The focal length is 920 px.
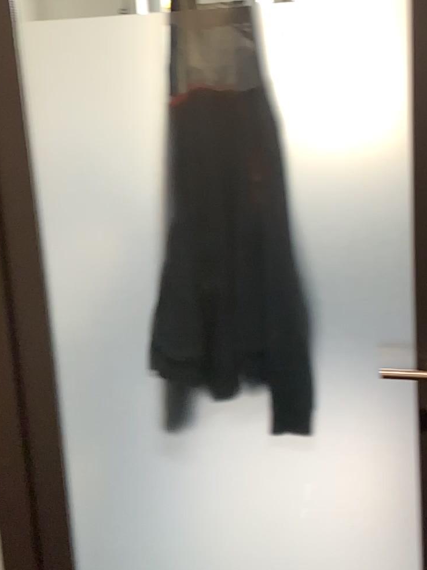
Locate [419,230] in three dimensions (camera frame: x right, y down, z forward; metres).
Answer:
(0.40, -0.10, 1.78)

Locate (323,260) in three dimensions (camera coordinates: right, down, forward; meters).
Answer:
(0.22, -0.05, 1.84)

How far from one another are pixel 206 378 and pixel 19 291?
17.0 inches

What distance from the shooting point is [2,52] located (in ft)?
5.86

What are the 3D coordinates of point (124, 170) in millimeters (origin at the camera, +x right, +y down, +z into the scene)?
(-179, -229, 1830)

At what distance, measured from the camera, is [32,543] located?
200 centimetres

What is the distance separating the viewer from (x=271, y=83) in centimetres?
178

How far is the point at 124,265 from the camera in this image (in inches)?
73.9

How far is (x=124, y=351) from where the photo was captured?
192 centimetres

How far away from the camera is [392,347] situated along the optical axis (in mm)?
1868

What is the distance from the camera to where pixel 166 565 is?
1999 mm

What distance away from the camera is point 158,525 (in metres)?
1.99

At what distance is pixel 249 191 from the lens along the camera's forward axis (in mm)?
1836
